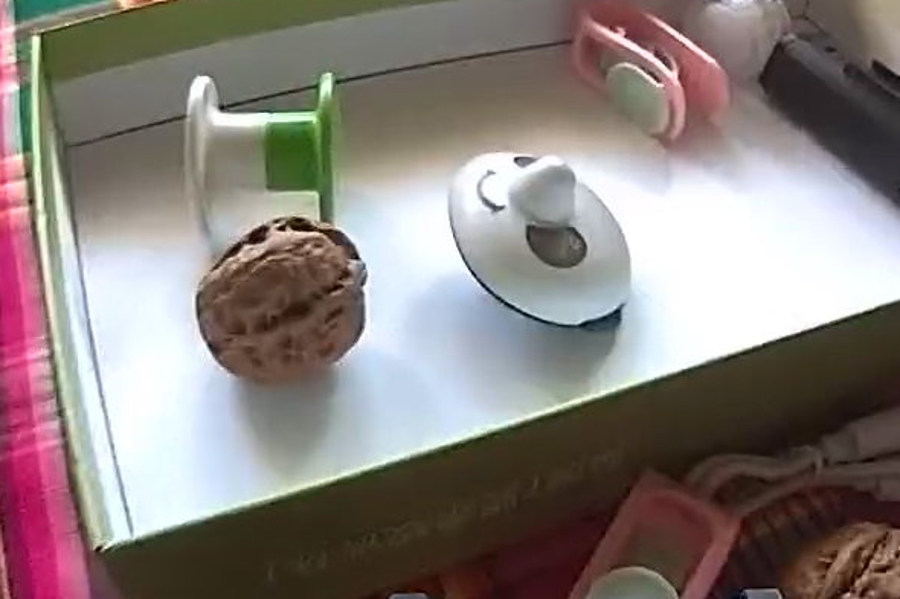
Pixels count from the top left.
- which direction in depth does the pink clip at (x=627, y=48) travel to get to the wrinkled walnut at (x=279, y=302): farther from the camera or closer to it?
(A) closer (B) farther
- A
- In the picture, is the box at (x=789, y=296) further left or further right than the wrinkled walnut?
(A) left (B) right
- B
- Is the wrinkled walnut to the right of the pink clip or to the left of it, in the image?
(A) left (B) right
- A
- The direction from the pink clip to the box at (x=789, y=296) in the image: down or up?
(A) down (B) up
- A
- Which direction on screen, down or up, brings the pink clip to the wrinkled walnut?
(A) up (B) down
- B
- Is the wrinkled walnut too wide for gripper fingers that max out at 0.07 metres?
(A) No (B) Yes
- A
